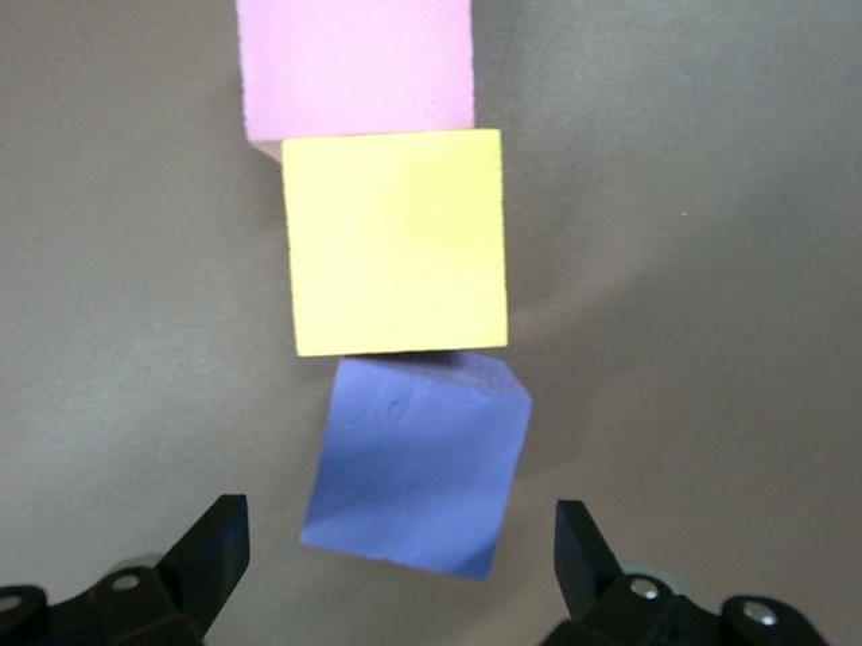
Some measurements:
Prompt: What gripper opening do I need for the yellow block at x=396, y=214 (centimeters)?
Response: 5.8 cm.

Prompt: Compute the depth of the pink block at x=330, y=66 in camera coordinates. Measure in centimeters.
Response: 14.0 cm.

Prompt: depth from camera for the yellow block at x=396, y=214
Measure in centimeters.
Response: 14.1 cm.

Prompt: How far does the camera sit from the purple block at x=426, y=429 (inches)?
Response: 6.0 in.

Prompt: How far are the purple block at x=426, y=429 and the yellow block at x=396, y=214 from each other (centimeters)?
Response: 6.2 cm.

